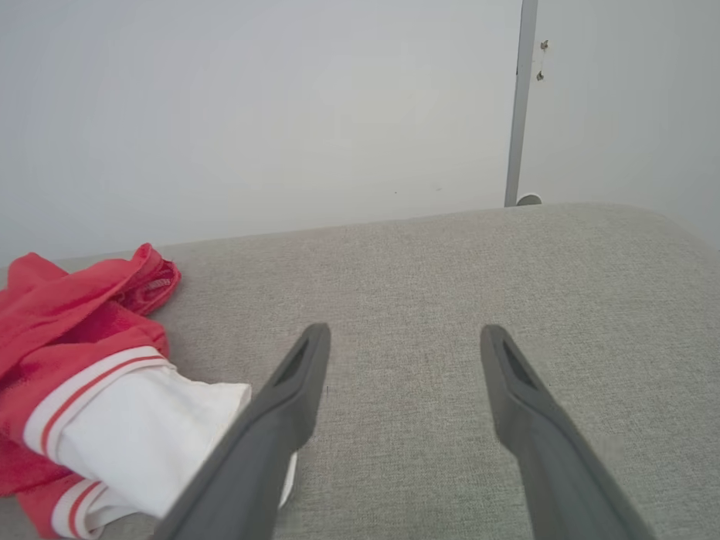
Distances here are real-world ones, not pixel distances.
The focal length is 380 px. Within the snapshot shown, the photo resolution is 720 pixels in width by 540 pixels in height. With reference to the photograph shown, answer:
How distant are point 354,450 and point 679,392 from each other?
183mm

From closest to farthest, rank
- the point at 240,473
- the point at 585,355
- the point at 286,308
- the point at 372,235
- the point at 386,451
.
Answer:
the point at 240,473 < the point at 386,451 < the point at 585,355 < the point at 286,308 < the point at 372,235

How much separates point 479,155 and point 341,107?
19.7cm

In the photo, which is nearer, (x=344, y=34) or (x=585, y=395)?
(x=585, y=395)

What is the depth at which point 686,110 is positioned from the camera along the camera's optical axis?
1.726ft

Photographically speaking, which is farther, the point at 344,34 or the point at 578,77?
the point at 578,77

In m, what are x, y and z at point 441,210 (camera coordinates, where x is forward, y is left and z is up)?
(0.564, -0.122, 0.088)

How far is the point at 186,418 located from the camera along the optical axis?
0.601ft

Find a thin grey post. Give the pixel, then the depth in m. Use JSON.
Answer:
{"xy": [521, 99], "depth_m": 0.501}

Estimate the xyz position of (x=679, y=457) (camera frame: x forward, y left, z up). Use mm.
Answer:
(170, -157, -93)

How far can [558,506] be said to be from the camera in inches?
2.31

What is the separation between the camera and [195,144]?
514 mm

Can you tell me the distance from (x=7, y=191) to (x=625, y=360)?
2.411ft

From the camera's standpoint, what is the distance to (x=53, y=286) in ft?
0.822

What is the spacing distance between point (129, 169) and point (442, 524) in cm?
55.5

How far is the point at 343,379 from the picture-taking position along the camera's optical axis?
234mm

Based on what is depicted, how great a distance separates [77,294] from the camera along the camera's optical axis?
0.839ft

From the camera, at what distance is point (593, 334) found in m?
0.236
